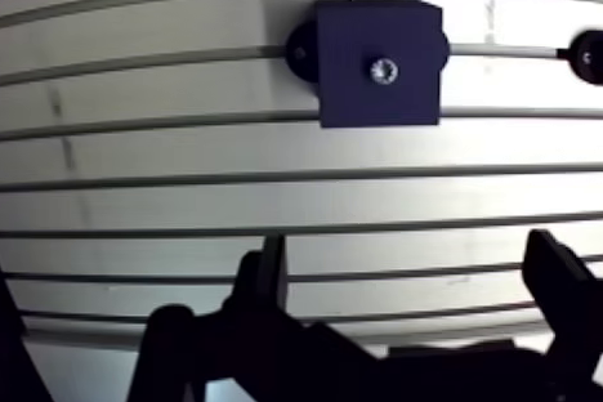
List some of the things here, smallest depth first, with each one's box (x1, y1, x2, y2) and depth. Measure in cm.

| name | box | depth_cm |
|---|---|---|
| dark blue square block | [314, 0, 450, 128] | 27.7 |
| silver metal bolt | [370, 58, 399, 85] | 28.5 |
| black oval plastic part | [285, 21, 318, 84] | 33.7 |

